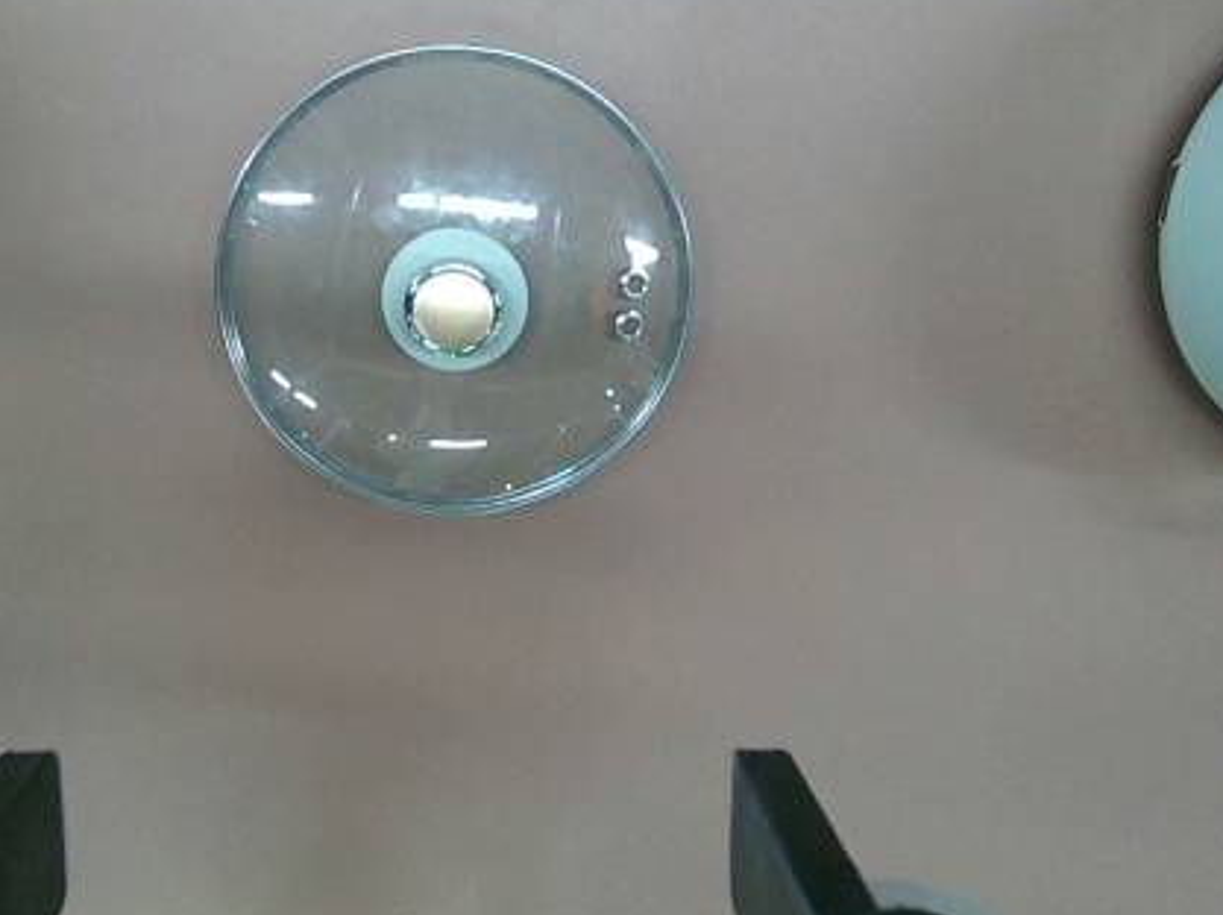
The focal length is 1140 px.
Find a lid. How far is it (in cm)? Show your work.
Position in the image: (453, 259)
Endpoints: (218, 280), (690, 280)
Size in pixels = 690 - 218 = 472 px
True size ≈ 23.9 cm
Depth = focal length * true size / size in pixels = 1140 * 23.9 / 472 = 57.7 cm
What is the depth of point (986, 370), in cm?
58.7
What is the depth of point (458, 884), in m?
0.655
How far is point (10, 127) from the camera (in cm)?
56.2
